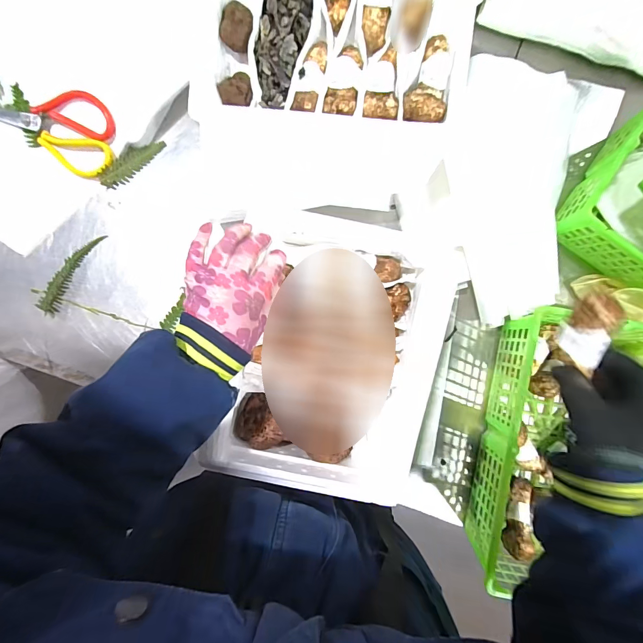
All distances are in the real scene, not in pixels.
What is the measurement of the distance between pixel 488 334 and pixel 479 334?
0.042 feet

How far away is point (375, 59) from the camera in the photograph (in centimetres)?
38.2

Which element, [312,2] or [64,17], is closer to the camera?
[312,2]

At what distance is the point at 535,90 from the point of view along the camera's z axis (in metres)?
0.48

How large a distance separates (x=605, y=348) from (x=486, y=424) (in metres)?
0.23

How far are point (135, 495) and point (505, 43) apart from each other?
0.72 metres

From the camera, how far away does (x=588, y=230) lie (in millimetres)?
437

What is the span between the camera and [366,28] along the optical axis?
1.222 ft

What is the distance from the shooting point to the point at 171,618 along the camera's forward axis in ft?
0.55

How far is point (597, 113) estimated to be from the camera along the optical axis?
1.627 ft

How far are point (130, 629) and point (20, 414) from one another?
44.9 centimetres

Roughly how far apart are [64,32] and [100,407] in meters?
0.55

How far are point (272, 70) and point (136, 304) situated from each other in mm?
349

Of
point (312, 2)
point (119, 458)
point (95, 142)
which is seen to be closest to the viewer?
point (119, 458)

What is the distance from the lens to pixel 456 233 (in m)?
0.48

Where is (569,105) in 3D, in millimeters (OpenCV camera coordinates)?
(347, -303, 488)

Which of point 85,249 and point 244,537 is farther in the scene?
point 85,249

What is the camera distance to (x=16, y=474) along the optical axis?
0.766 feet

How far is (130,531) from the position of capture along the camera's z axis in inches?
10.28

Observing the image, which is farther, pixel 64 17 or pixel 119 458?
pixel 64 17

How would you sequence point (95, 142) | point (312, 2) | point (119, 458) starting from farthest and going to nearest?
point (95, 142), point (312, 2), point (119, 458)

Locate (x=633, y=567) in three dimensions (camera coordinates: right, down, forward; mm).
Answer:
(221, 175, 247)

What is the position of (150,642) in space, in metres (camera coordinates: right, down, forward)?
(-0.077, 0.145, 0.157)
